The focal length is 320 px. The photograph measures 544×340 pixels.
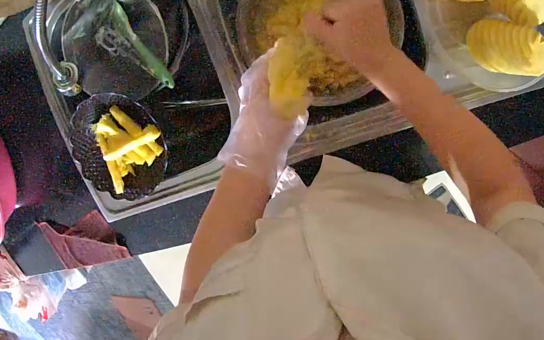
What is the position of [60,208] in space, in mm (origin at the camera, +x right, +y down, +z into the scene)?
(-495, 91, 628)

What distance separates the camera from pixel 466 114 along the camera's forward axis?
330 millimetres

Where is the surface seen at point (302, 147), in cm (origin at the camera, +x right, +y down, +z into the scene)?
(4.7, -3.5, 49.8)

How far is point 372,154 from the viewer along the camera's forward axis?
1.587 feet

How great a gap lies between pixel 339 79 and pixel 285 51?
20.4 cm

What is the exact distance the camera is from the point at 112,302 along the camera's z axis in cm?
200.8

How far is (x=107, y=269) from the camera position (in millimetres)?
1796

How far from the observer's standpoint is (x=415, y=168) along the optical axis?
466mm

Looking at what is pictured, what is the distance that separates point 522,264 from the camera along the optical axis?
6.93 inches

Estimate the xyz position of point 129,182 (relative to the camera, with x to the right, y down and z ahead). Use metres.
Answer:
(-0.274, 0.025, 0.576)

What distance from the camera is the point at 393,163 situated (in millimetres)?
473

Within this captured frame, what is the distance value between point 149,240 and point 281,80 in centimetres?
44.0

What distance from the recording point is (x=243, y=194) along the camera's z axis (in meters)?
0.37

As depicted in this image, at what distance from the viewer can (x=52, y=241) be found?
0.67 m

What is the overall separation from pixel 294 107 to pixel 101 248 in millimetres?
553
